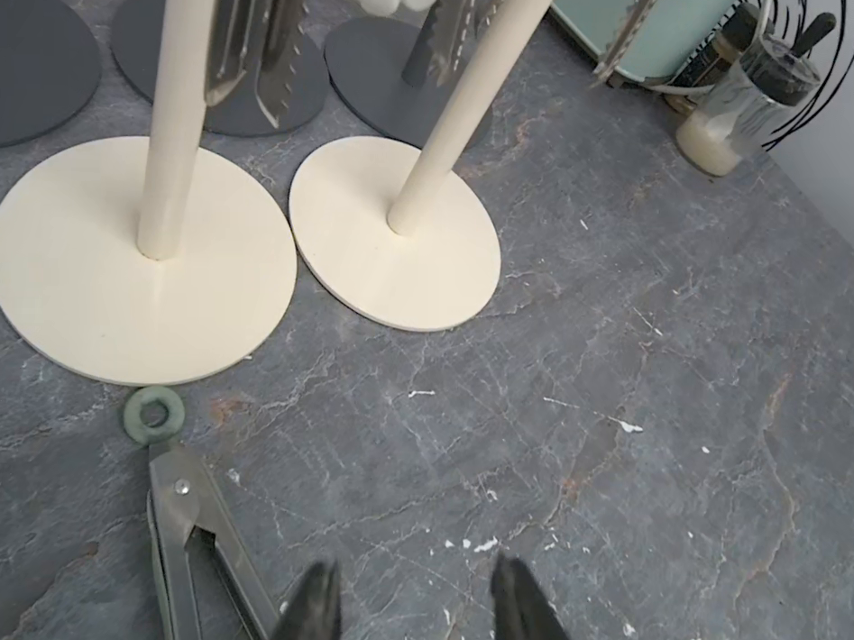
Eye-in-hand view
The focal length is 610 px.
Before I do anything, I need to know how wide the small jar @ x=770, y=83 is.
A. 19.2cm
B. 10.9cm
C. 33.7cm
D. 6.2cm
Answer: D
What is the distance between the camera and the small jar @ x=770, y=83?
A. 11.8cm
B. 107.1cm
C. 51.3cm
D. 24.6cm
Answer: C
